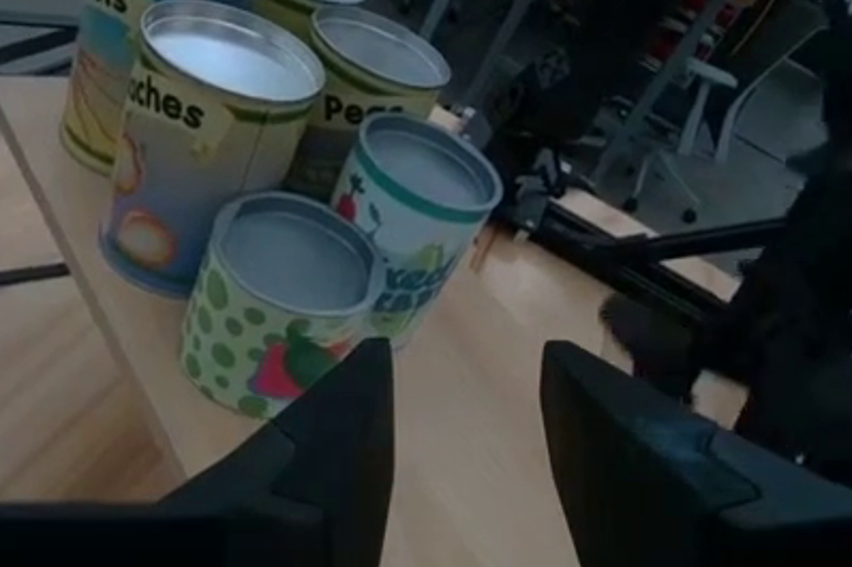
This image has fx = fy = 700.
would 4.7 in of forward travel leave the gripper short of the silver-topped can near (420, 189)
Yes
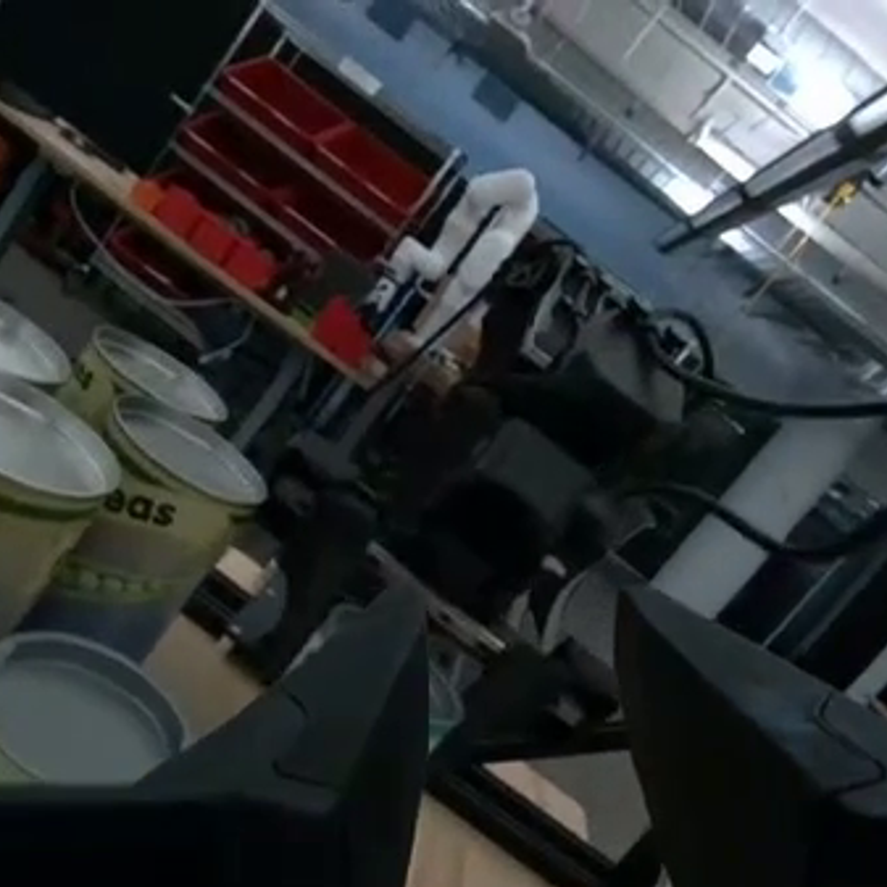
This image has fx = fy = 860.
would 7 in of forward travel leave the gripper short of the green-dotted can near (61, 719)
No
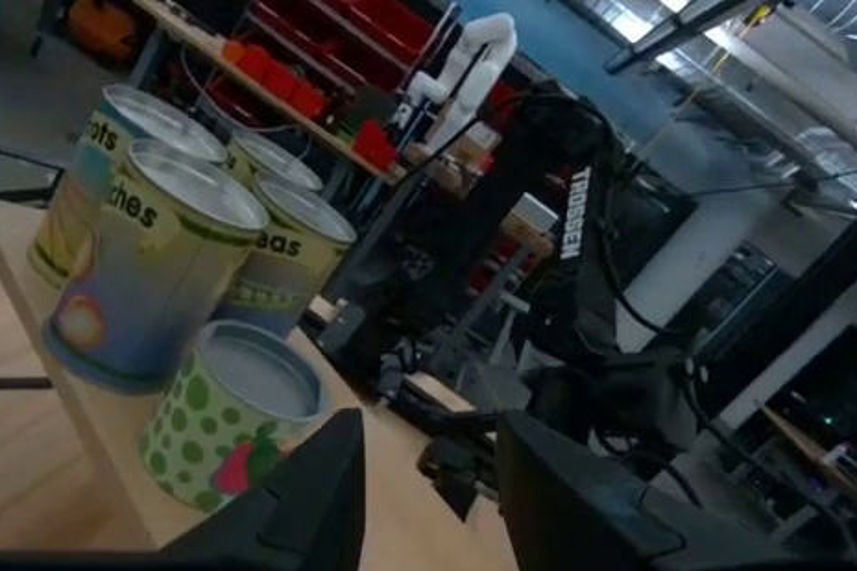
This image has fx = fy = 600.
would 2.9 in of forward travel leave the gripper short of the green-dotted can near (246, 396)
Yes
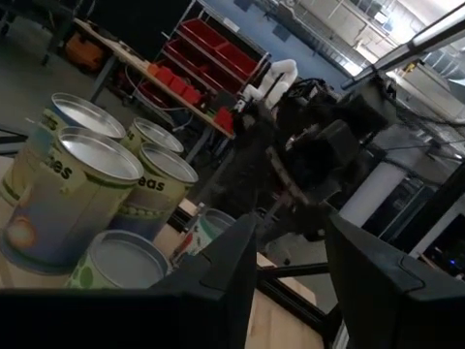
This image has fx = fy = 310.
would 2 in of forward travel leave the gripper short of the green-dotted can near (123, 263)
Yes
